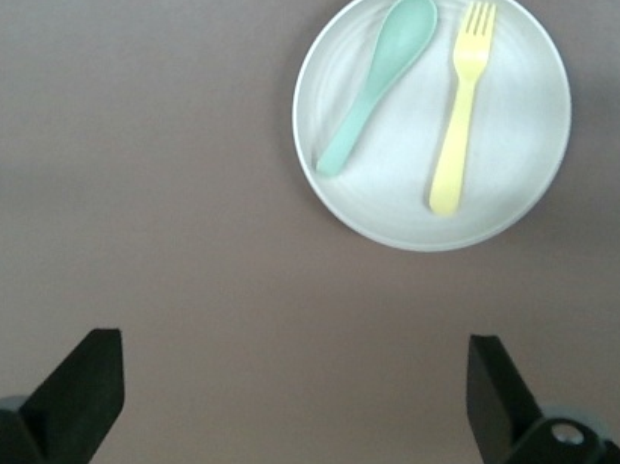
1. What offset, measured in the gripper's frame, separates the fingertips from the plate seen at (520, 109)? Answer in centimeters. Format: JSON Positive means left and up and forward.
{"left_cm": -15.1, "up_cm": 6.5, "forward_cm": 28.3}
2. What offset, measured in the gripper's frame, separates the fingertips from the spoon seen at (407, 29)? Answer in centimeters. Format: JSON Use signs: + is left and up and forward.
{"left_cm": -6.3, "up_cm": 12.2, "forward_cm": 26.5}
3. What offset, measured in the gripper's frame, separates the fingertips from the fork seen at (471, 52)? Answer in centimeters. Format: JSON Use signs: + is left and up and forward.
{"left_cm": -11.1, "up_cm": 10.7, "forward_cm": 27.4}
